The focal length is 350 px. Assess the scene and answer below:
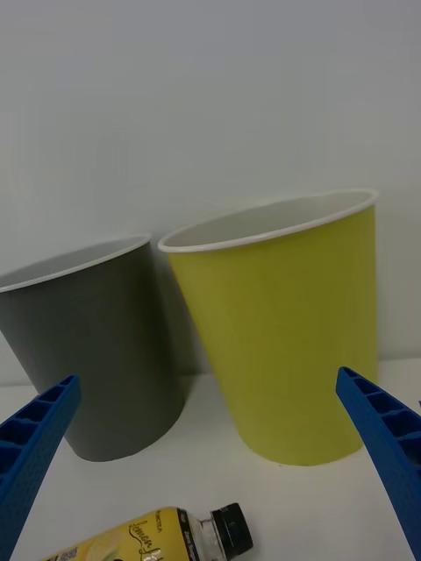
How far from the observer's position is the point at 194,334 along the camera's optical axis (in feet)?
1.708

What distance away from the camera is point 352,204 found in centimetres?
33.7

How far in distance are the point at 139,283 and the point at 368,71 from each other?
325mm

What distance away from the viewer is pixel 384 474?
0.336ft

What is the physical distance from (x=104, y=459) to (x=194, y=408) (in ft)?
0.412

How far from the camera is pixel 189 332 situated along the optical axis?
521 millimetres

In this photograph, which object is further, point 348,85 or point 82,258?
point 82,258

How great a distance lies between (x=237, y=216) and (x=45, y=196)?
0.936ft

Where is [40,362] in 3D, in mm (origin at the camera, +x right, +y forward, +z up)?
(-179, 364, -86)

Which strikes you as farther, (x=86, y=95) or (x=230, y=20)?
(x=86, y=95)

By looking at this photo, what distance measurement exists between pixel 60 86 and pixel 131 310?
1.001 feet

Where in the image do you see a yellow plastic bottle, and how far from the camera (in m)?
(153, 536), 0.231 m

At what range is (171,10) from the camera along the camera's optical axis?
37.2 centimetres

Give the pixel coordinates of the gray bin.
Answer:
(88, 351)

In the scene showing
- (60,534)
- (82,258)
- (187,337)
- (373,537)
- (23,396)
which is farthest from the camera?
(23,396)

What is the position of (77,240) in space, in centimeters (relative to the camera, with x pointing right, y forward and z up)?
(-19.4, 50.6, 6.0)

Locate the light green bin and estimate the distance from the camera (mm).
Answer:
[289, 342], 283 mm

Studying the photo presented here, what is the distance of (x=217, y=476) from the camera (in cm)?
34.8

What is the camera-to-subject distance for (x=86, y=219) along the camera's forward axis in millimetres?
490

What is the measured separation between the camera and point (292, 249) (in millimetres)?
252
